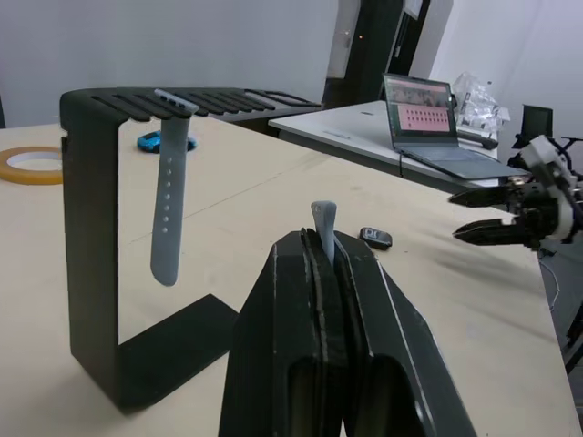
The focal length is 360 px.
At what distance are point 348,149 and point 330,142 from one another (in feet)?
0.196

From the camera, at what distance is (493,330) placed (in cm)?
32.4

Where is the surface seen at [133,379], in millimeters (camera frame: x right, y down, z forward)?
(-93, 100, 218)

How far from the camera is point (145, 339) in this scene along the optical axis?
24.8 centimetres

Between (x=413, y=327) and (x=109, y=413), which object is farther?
(x=109, y=413)

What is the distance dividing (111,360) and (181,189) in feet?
0.338

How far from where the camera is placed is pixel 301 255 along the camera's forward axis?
0.248ft

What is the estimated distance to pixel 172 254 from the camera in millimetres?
180

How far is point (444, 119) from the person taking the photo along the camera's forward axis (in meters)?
1.183

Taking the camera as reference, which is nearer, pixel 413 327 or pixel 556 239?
pixel 413 327

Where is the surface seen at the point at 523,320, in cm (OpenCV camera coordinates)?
(24.3, 10.2, 34.6)

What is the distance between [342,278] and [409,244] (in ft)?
1.350

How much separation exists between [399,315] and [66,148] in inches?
6.13

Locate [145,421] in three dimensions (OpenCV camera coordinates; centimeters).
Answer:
(-7.8, 11.6, 19.9)

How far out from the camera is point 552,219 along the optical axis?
0.369 meters

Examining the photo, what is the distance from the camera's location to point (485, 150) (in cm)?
131.4

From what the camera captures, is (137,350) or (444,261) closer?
(137,350)

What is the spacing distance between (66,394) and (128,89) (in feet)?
0.582

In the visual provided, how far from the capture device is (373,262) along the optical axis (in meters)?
0.074

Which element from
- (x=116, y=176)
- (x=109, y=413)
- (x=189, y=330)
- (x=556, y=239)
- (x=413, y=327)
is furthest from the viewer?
(x=556, y=239)

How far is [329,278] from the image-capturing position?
0.229 ft

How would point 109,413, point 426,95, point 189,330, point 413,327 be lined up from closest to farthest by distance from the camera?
point 413,327, point 109,413, point 189,330, point 426,95
